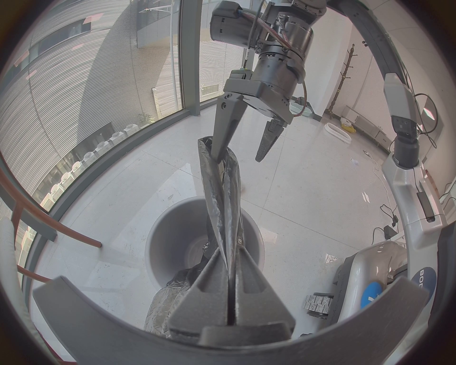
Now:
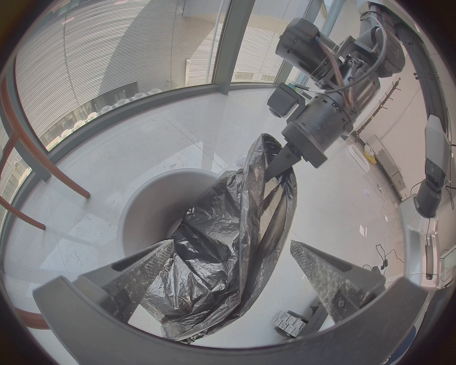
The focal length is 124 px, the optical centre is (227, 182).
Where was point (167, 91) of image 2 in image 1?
[145, 128]
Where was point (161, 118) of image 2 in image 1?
[146, 155]
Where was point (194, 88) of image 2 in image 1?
[168, 118]
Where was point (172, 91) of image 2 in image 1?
[149, 126]
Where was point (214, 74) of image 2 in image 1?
[183, 97]
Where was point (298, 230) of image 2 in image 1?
[298, 219]
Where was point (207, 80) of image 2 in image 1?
[177, 104]
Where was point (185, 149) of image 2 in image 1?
[177, 178]
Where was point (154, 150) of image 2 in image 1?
[149, 187]
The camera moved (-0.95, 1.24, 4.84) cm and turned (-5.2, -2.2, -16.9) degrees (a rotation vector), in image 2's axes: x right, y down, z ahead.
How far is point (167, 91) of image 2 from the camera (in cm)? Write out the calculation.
Match in image 1: (145, 128)
Lens distortion: too large to triangulate
Depth by eye ≈ 74.2 cm
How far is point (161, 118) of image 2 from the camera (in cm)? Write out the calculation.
Match in image 1: (146, 155)
Lens distortion: too large to triangulate
Depth by eye ≈ 65.9 cm
